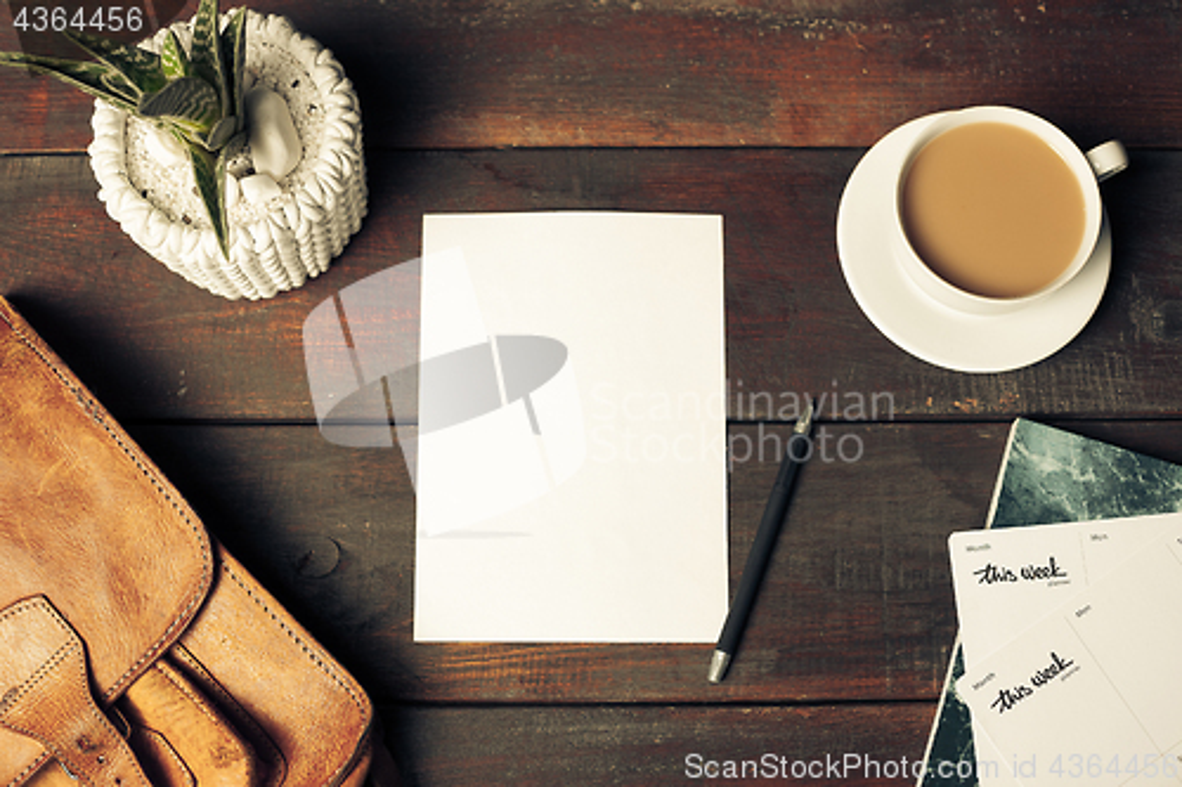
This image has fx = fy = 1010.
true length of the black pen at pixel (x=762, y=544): 14.3 cm.
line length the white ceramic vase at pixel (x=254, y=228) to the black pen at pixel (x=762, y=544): 27.5 cm.
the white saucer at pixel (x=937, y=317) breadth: 12.5 cm.
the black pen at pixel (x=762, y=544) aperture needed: 0.9 cm.
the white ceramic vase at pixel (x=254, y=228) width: 11.3 cm.
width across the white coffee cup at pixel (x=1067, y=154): 9.5 cm.
